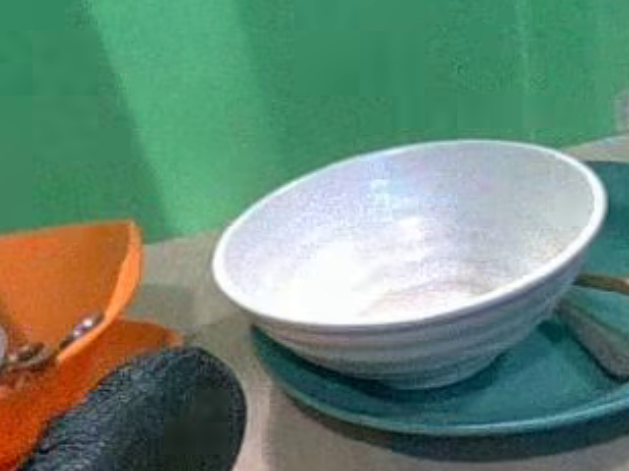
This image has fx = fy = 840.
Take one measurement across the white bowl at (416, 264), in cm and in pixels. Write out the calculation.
Physical size ≈ 13.7 cm
Edge pixels: (213, 264), (581, 264)
Apparent size = 581 - 213 = 368 px
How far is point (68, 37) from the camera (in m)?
0.457
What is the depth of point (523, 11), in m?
0.486
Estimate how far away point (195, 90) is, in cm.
48.1
